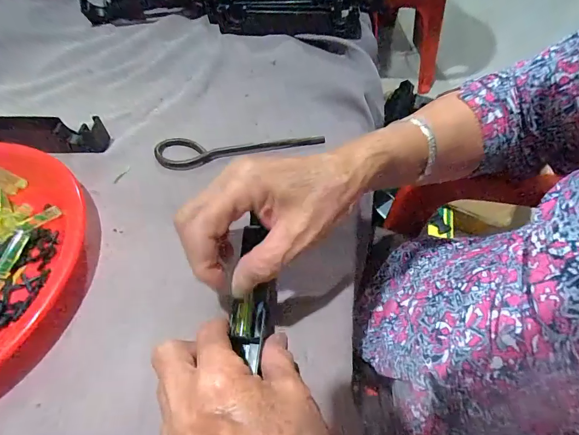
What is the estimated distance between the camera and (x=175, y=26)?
50.4cm

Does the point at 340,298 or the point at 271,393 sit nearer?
the point at 271,393

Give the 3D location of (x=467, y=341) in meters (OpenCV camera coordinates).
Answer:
(0.122, 0.085, 0.242)

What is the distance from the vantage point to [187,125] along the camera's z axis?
0.388m

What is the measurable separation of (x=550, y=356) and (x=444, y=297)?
0.109 m

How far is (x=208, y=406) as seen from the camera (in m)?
0.166

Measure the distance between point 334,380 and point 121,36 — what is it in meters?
0.513

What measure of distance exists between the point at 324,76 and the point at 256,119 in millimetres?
107

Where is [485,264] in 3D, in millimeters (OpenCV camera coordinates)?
(163, 39, 293)

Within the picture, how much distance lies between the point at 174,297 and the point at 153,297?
0.016m

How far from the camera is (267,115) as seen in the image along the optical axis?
413mm

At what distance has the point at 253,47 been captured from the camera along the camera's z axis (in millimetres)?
487

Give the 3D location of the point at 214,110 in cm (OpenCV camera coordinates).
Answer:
(-8.7, -12.4, 40.9)

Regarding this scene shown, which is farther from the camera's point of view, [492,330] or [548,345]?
[492,330]

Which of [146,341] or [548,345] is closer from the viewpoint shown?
[548,345]

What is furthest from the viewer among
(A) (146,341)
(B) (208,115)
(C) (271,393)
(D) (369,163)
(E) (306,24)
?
(E) (306,24)

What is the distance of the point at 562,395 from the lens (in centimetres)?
17.2

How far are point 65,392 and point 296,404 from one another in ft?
0.557

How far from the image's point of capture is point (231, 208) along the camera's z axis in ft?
0.669

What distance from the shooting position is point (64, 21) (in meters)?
0.529

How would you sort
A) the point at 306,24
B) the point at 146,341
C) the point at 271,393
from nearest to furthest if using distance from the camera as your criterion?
the point at 271,393 < the point at 146,341 < the point at 306,24

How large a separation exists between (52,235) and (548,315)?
14.51 inches

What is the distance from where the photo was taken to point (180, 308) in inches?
10.75
